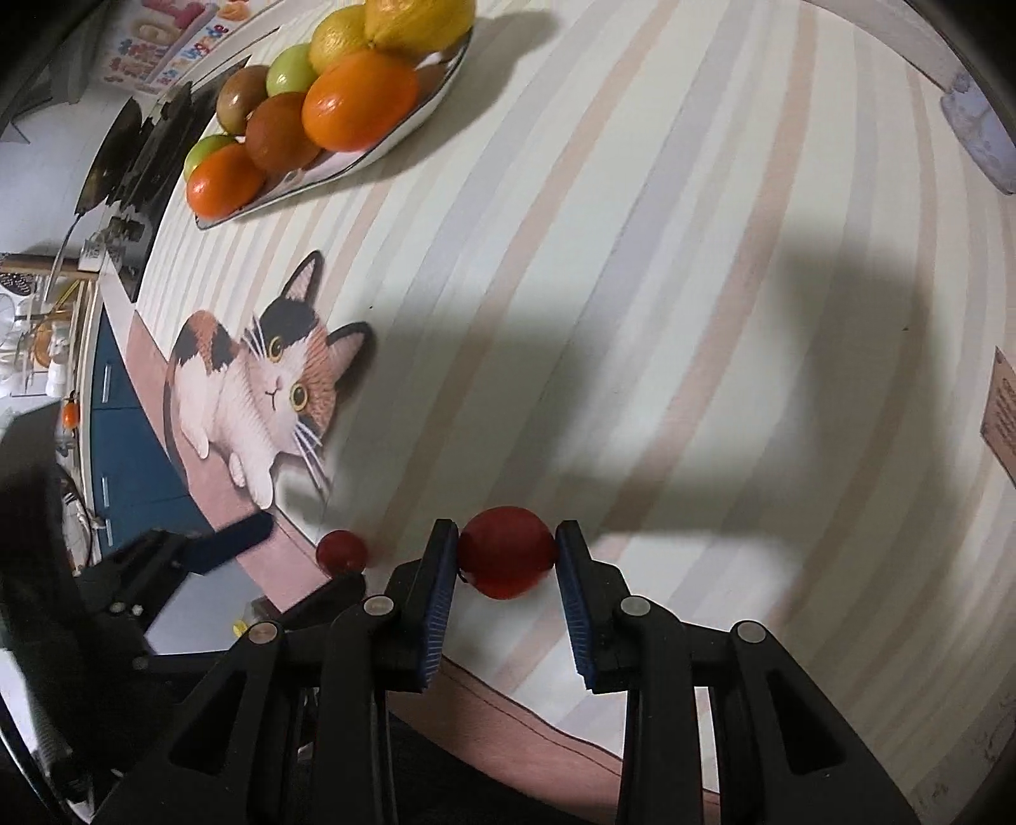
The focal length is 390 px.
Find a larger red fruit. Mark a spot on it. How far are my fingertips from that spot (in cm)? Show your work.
Where the fingertips would meet: pixel (508, 539), depth ≈ 12.9 cm
Larger red fruit: pixel (507, 551), depth ≈ 11.8 cm
Ahead = object depth - fingertip depth = 11.8 - 12.9 = -1.1 cm
Right of the fingertips ≈ -0.1 cm
Down from the fingertips ≈ 0.1 cm
Total distance = sqrt(ahead^2 + right^2 + down^2) = sqrt((-1.1)^2 + (-0.1)^2 + 0.1^2) = 1.1 cm
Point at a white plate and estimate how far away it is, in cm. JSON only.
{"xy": [407, 131], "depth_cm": 14.9}
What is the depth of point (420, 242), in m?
0.168
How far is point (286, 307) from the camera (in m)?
0.203
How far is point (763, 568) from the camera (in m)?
0.122
